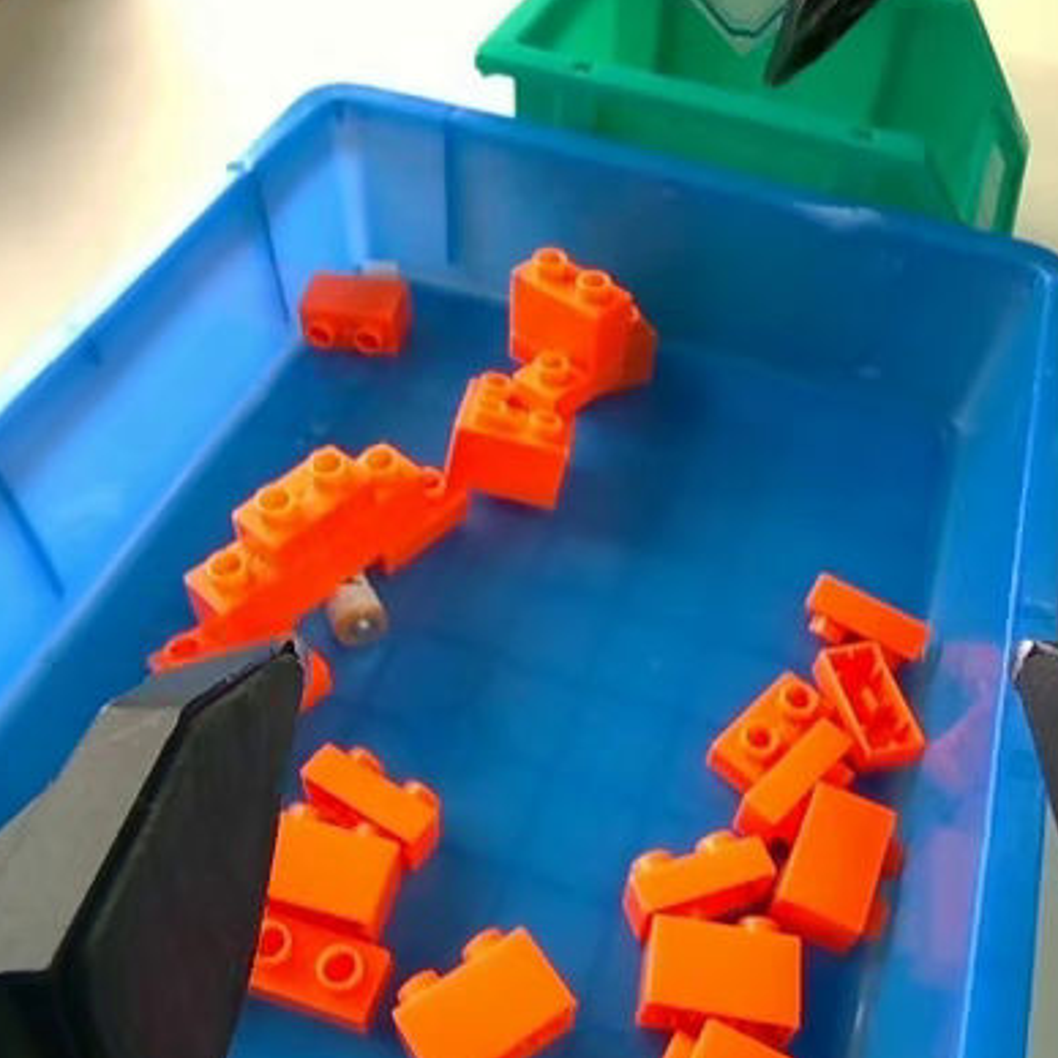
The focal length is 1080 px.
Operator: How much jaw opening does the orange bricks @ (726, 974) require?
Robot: approximately 0.7 inches
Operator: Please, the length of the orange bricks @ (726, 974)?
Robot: approximately 1.2 inches
